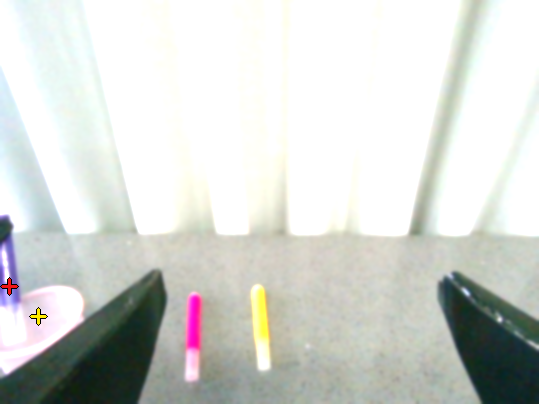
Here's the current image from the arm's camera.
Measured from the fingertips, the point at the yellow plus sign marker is 408 millimeters away.
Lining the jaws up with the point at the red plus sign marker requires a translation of 284 millimeters left and 179 millimeters down.
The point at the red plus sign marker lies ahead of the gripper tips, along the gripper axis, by 184 millimeters.
